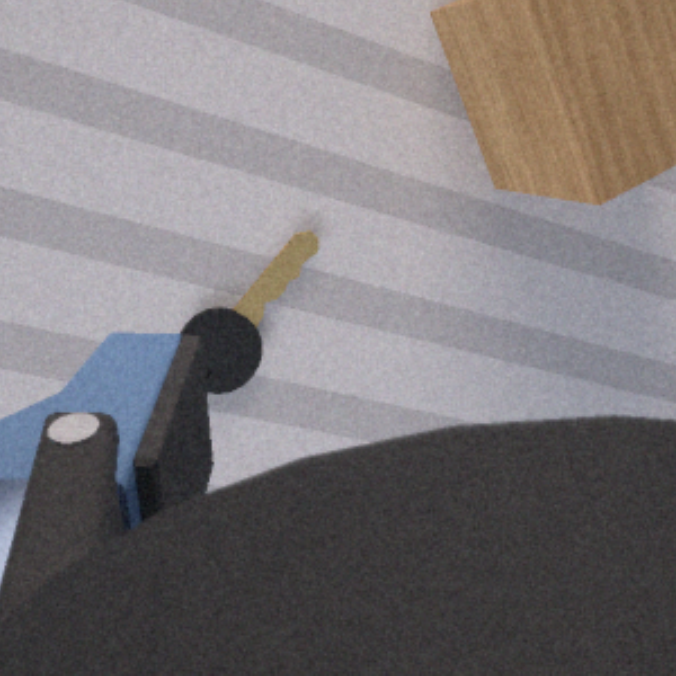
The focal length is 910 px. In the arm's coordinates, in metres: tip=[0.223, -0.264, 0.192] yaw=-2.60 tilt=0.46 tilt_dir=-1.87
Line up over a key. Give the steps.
Key: pixel (239, 323)
Where the gripper would land: (244, 250)
Gap right in the image ~ -0.002 m
Gap up in the image ~ -0.019 m
Image right, in the arm's axes = (cos(yaw), sin(yaw)) = (cos(-2.60), sin(-2.60)) = (-0.857, -0.516)
Image up, in the arm's axes = (-sin(yaw), cos(yaw)) = (0.516, -0.857)
Move = gap right * image right + gap up * image up = -0.002 * (-0.857, -0.516) + (-0.019) * (0.516, -0.857) = (-0.008, 0.017) m
New position = tip + move = (0.223, -0.264) + (-0.008, 0.017) = (0.215, -0.247) m
Length of the move = sqrt((-0.008)**2 + 0.017**2) = 0.019 m
Lined up already (within 0.02 m)? 0.019 < 0.02, so yes
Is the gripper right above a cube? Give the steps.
Cube: pixel (607, 61)
Where the gripper would land: (244, 250)
Gap right in the image ~ 0.072 m
Gap up in the image ~ 0.046 m
Image right, in the arm's axes = (cos(yaw), sin(yaw)) = (cos(-2.60), sin(-2.60)) = (-0.857, -0.516)
Image up, in the arm's axes = (-sin(yaw), cos(yaw)) = (0.516, -0.857)
Move = gap right * image right + gap up * image up = 0.072 * (-0.857, -0.516) + 0.046 * (0.516, -0.857) = (-0.038, -0.077) m
New position = tip + move = (0.223, -0.264) + (-0.038, -0.077) = (0.185, -0.341) m
Length of the move = sqrt((-0.038)**2 + (-0.077)**2) = 0.086 m
Lined up (within 0.02 m)? 0.086 >= 0.02, so no
